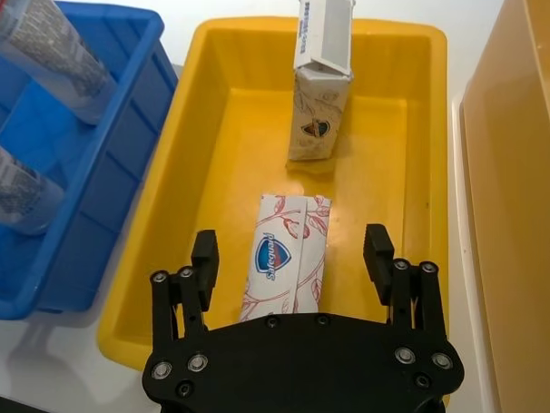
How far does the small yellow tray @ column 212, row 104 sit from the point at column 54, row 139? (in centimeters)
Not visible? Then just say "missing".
roughly 16.3 cm
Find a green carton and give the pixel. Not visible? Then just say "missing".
missing
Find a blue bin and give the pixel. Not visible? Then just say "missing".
column 122, row 167
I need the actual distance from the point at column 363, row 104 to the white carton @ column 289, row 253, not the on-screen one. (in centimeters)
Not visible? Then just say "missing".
Somewhere around 19.7 cm.
